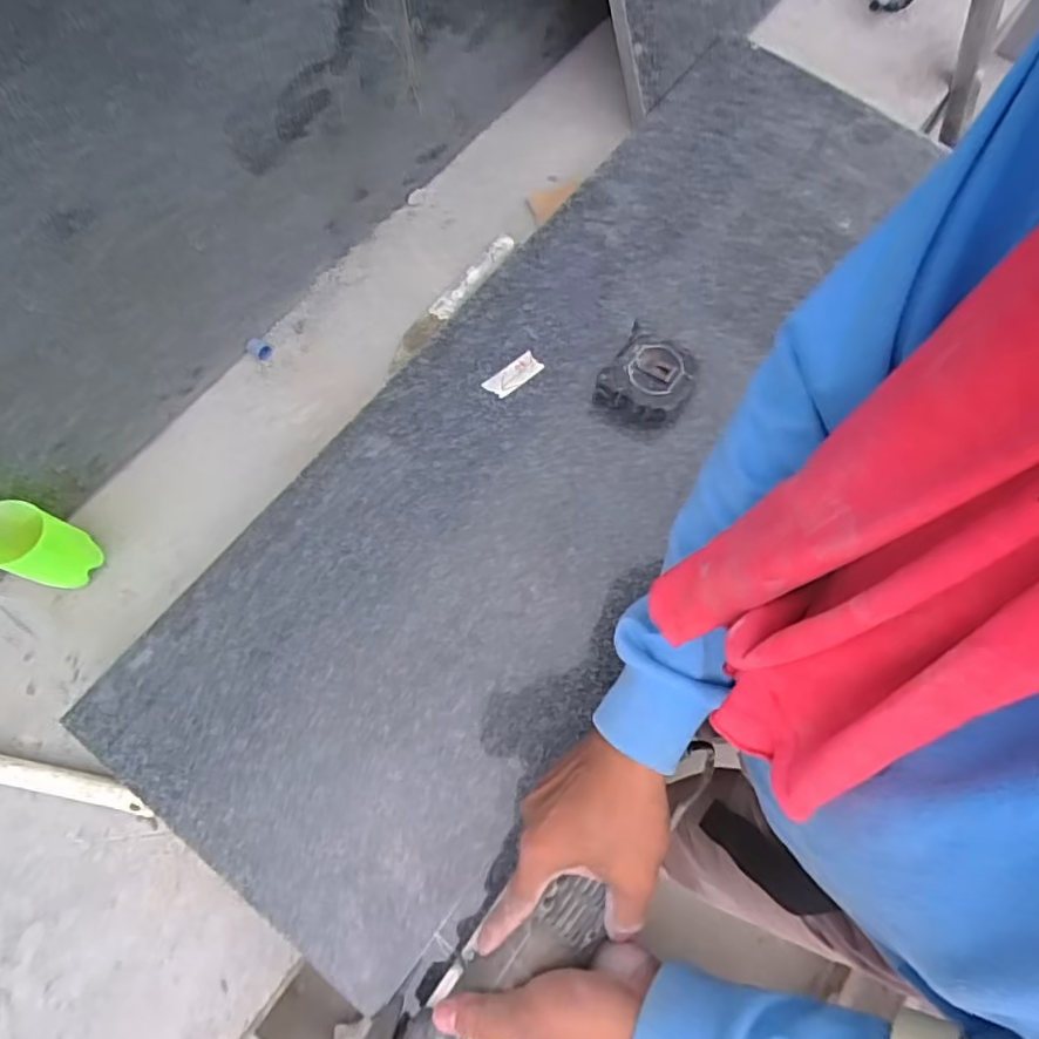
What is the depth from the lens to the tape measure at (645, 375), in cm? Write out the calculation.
Opposite edges: (671, 340), (623, 422)
Real size parallel to the image plane ~ 9.2 cm
Size in pixels = sqrt((671 - 623)**2 + (422 - 340)**2) = 95 px
Focal length ~ 650 px
Distance from the camera = focal length * real size / size in pixels = 650 * 9.2 / 95 = 62.9 cm
